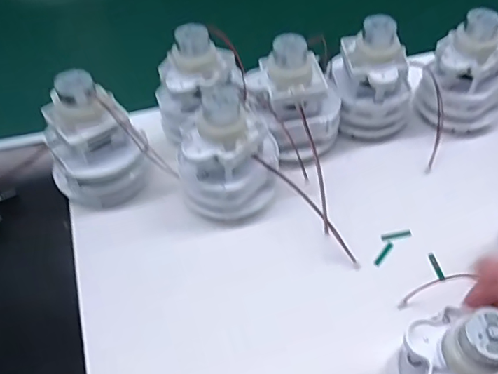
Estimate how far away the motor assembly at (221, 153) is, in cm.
33.9
